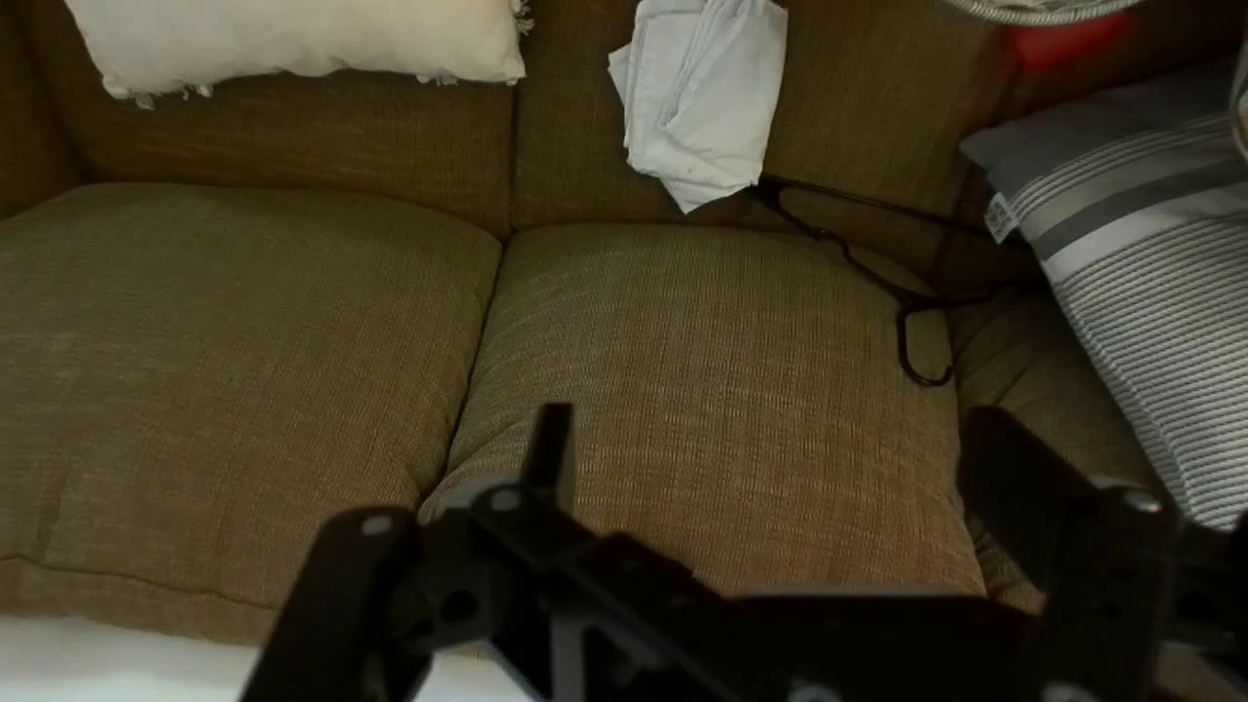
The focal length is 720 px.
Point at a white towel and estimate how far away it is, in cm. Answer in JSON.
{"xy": [695, 71], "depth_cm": 70.3}
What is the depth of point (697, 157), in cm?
76.3
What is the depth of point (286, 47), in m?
0.686
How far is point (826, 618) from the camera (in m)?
0.091
